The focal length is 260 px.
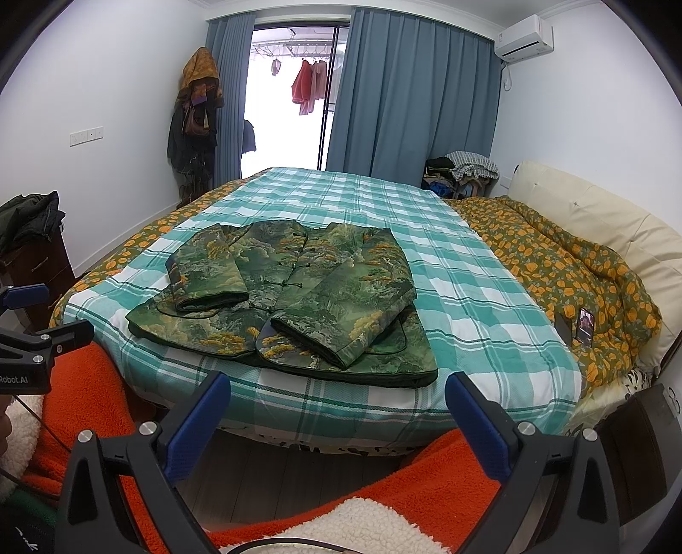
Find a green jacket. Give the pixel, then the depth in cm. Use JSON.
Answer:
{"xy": [294, 293], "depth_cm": 53.0}

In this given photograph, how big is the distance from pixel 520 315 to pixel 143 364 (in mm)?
915

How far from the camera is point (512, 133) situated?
177.3 centimetres

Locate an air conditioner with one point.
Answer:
[525,36]

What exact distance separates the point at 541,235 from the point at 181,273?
1.438 metres

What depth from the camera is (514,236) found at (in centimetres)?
105.4

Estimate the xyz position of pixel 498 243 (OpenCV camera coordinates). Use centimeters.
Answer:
(79.4, -25.0, 110.6)

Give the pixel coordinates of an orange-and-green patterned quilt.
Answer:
(567, 264)

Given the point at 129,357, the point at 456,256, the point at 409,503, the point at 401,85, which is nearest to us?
the point at 409,503

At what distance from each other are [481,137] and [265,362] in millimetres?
3169

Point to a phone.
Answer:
(584,323)

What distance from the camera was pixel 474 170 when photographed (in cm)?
222.6

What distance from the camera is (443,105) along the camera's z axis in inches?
82.97

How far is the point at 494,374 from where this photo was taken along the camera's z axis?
0.435m

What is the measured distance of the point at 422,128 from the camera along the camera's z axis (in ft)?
7.197

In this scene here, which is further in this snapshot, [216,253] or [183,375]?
[216,253]

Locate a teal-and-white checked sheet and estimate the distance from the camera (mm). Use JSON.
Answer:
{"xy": [469, 298], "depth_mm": 677}

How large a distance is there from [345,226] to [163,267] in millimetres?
594

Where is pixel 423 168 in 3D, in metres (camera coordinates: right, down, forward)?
(0.909, -1.329, 2.448)

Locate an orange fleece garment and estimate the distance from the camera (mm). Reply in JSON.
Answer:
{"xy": [426, 481], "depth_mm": 230}

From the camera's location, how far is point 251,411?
37.7cm

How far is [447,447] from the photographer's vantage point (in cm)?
28.1

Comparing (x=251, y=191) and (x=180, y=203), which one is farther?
(x=180, y=203)
